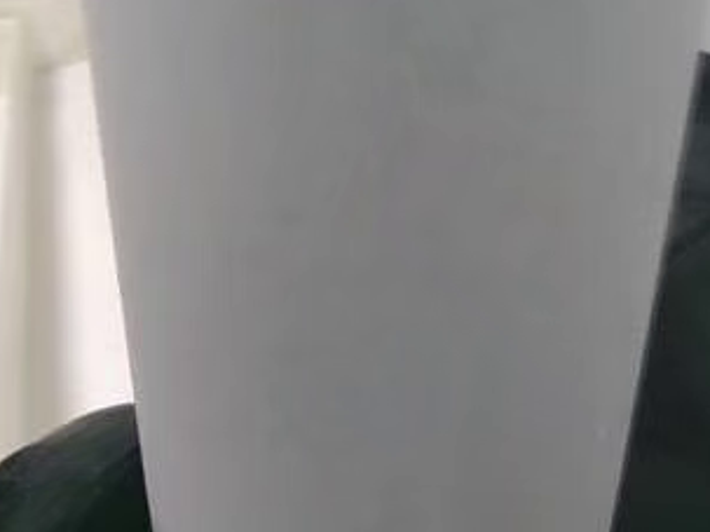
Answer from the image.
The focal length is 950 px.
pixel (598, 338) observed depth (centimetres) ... 5.9
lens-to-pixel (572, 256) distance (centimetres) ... 5.6
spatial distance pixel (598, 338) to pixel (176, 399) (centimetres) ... 2.7
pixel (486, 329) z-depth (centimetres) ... 5.5
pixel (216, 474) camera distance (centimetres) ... 6.1
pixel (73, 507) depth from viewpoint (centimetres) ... 7.0
